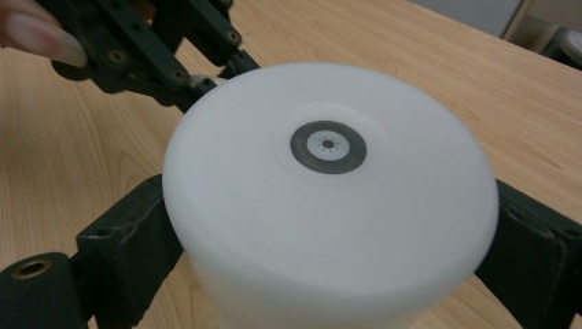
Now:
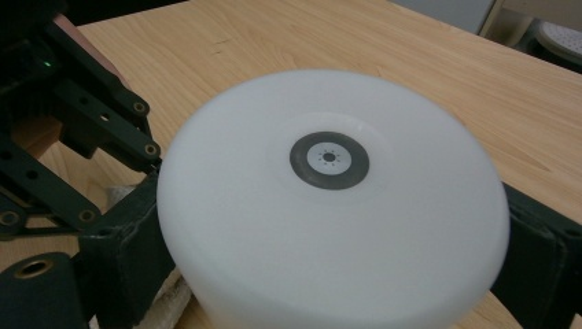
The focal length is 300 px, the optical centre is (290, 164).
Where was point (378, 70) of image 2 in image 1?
[395, 66]
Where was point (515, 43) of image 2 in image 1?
[541, 49]
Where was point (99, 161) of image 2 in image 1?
[130, 135]
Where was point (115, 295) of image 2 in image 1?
on the gripper
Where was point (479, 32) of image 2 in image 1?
[503, 35]
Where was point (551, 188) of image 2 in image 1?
[561, 184]
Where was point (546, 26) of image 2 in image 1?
[573, 35]
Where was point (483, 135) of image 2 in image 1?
[497, 131]
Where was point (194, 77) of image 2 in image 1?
hidden
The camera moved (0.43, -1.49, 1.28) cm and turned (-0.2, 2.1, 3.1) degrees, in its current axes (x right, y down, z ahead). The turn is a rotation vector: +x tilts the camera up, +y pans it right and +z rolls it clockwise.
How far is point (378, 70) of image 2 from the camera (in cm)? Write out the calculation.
In image 1: (395, 66)
Lens distortion: small
Without the rotation = (395, 66) rotated by (0.2, -2.1, -3.1) degrees = (378, 61)
Parallax in y = 61 - 70 = -9 px, too small to triangulate
Depth by eye ~ 32.9 cm
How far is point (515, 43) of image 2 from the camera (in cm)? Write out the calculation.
In image 1: (541, 49)
Lens distortion: small
Without the rotation = (541, 49) rotated by (0.2, -2.1, -3.1) degrees = (517, 38)
Parallax in y = 38 - 43 = -5 px, too small to triangulate
Depth by eye ~ 162.8 cm
